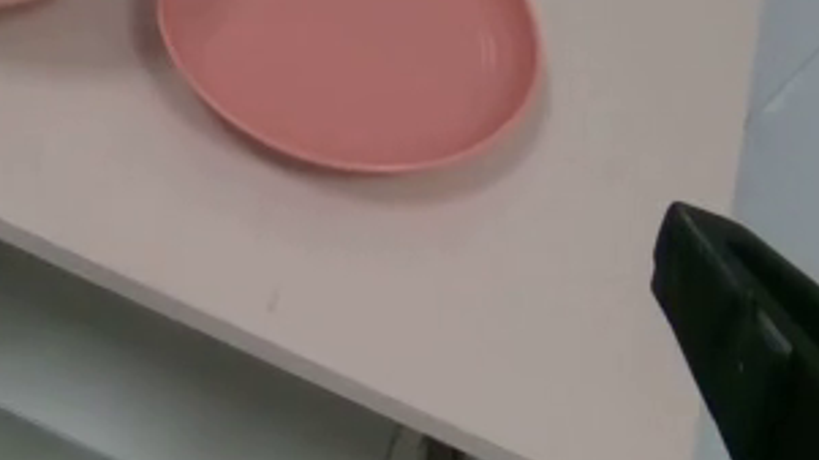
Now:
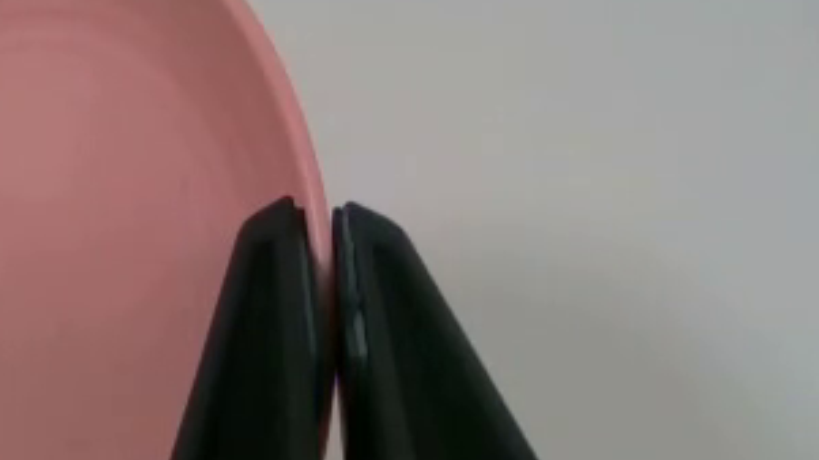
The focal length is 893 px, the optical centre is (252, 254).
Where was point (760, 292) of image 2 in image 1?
[564, 99]
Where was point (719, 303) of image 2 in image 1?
[536, 99]
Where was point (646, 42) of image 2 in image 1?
out of view
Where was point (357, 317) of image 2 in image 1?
on the gripper
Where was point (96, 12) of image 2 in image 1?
out of view
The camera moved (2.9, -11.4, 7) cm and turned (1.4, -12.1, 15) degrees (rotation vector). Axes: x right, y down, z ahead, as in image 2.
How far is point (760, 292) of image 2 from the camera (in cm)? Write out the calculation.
Same point in image 1: (564, 99)
Lens distortion: small
With the camera's turn undone = (564, 99) rotated by (-1.4, 12.1, -15) degrees = (736, -1)
Shift in y = -1 - 292 = -293 px
Pixels from centre = -1 - 254 = -255 px
Depth = (focal length · move down - pixels from centre · move ahead) / shift = (893 · (-11.4) - (-255) · 7) / (-293) = (-10180.2 - (-1785)) / (-293) = -8395.2 / (-293) = 28.7 cm
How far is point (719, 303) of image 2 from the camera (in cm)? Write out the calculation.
Same point in image 1: (536, 99)
Lens distortion: small
With the camera's turn undone = (536, 99) rotated by (-1.4, 12.1, -15) degrees = (704, 8)
Shift in y = 8 - 303 = -295 px
Pixels from centre = 8 - 254 = -246 px
Depth = (focal length · move down - pixels from centre · move ahead) / shift = (893 · (-11.4) - (-246) · 7) / (-295) = (-10180.2 - (-1722)) / (-295) = -8458.2 / (-295) = 28.7 cm
